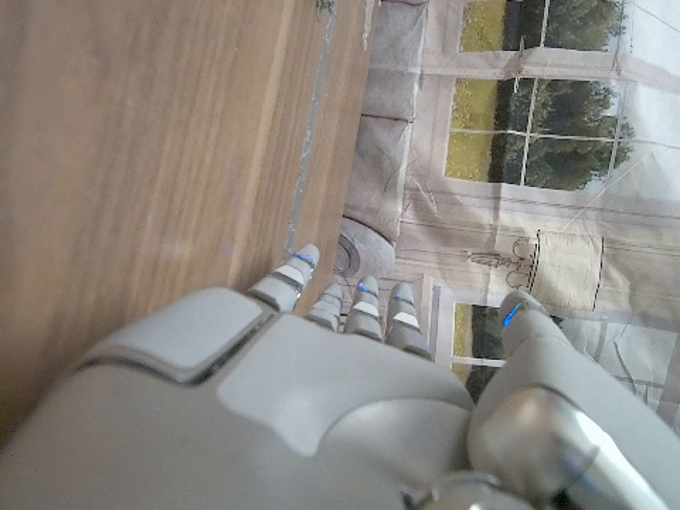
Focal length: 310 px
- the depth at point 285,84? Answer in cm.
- 19.0 centimeters
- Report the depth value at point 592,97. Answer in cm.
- 43.9 centimeters
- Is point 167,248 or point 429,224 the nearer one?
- point 167,248
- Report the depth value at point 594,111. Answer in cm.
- 43.9 centimeters
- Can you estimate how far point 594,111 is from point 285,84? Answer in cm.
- 49.9 centimeters
